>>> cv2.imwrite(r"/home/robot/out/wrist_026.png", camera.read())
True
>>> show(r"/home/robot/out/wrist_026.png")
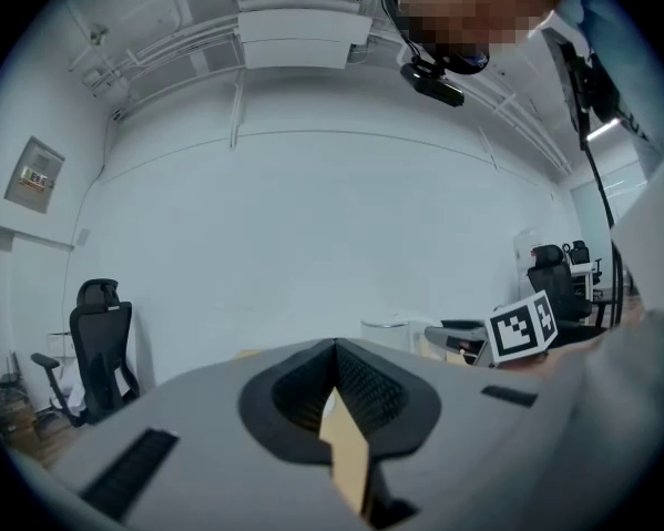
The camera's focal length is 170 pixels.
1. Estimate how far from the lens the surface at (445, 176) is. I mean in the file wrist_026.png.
106.0 cm.
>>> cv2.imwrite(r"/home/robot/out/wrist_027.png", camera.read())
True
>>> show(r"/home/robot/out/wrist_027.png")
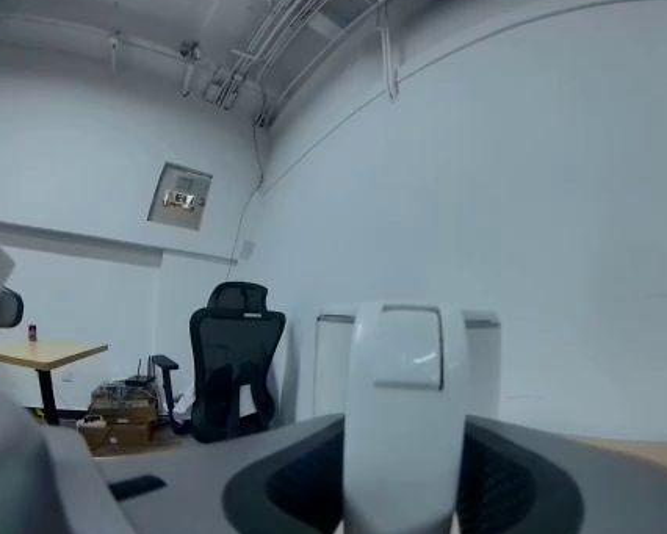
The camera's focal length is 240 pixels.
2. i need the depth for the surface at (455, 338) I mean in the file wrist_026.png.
21.3 cm.
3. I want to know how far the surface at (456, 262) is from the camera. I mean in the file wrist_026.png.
100.5 cm.
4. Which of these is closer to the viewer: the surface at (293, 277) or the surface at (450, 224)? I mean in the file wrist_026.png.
The surface at (293, 277).
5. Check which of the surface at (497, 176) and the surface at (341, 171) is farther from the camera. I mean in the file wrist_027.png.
The surface at (341, 171).
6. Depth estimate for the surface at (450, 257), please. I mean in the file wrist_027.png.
60.9 cm.
